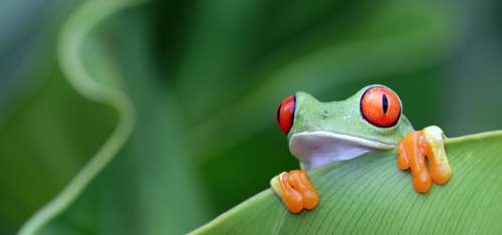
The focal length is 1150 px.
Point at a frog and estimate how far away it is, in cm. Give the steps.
Location: (354, 141)
Endpoints: (288, 143), (445, 139)
Span in the image = √((445 - 288)² + (143 - 139)²) = 157 px
Real span ≈ 2.4 cm
Distance from the camera = focal length × real span / span in the image = 1150 × 2.4 / 157 = 17.6 cm
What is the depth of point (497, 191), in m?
0.139
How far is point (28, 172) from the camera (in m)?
0.218
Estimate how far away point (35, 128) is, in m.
0.217
